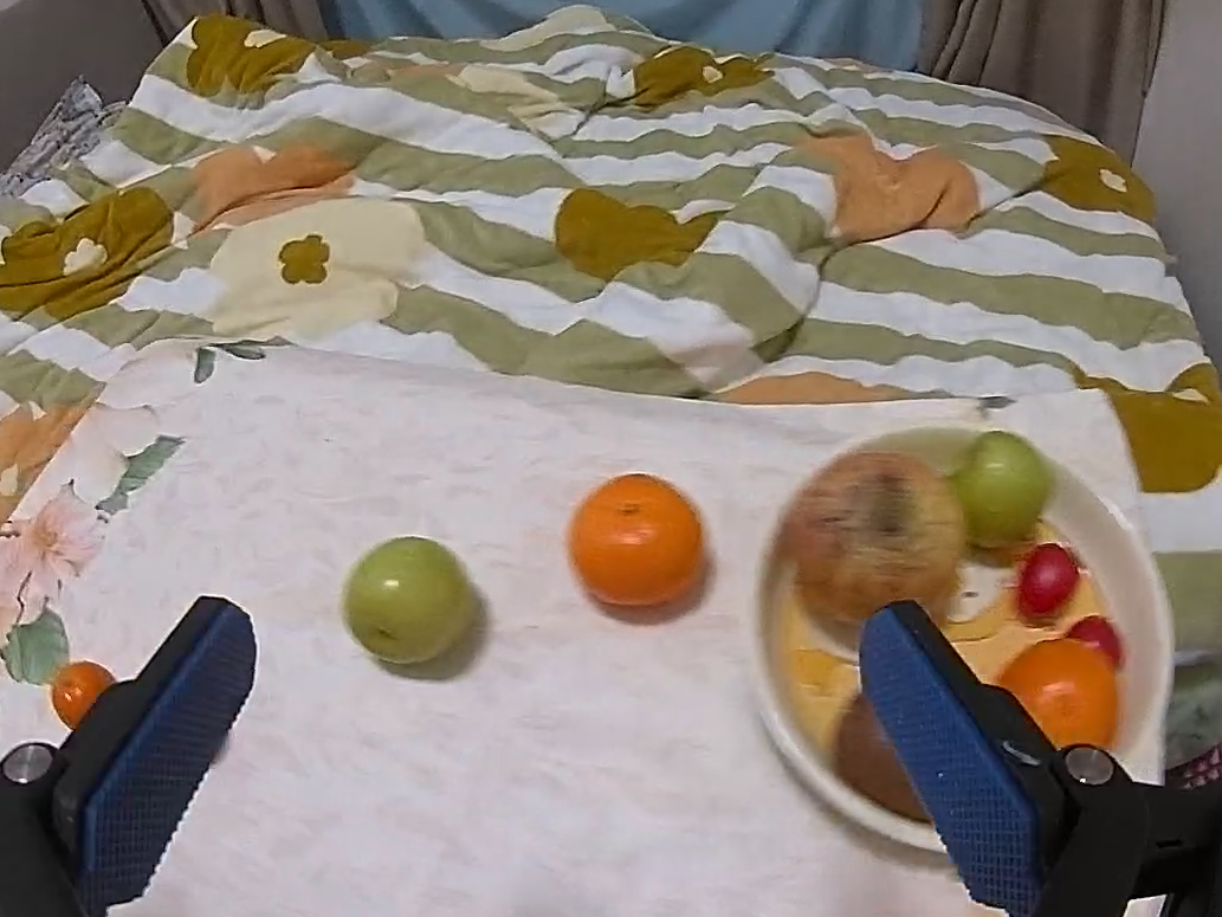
Input: Does the green apple measure wider than 10 cm across? Return a boolean.
Output: False
